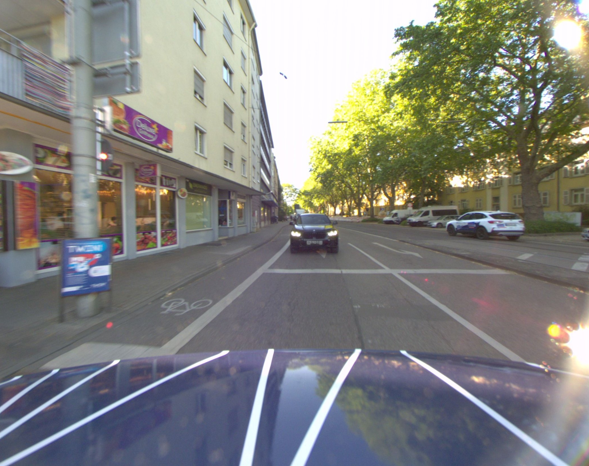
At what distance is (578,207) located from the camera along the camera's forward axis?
96.5ft

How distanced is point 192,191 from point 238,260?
4.60 m

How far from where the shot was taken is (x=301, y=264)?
382 inches

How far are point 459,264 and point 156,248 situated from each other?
422 inches

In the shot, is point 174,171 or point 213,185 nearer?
point 174,171

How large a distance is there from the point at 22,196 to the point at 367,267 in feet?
30.3

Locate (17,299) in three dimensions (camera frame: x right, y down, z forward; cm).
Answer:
(-537, 130, 454)

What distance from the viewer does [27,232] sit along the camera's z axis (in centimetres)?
481

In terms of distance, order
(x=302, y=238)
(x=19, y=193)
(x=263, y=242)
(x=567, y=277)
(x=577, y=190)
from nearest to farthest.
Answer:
(x=19, y=193) < (x=567, y=277) < (x=302, y=238) < (x=263, y=242) < (x=577, y=190)

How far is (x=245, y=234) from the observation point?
20.0 m

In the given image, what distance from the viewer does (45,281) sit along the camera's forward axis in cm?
541

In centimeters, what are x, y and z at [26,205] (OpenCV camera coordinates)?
(-556, -57, 478)

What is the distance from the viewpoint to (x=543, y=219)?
67.0 feet

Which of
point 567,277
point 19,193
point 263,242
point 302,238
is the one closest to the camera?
point 19,193

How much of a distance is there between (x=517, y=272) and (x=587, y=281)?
135cm

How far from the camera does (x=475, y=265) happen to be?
28.1 ft

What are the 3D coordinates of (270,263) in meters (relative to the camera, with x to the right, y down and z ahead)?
(-0.94, 1.09, 9.34)

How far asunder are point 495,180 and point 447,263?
128 feet

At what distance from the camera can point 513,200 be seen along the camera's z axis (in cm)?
3707

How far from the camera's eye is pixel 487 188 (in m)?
41.5

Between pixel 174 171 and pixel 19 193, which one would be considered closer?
pixel 19 193

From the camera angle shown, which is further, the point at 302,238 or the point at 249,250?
the point at 249,250

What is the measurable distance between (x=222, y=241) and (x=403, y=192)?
62.9 meters
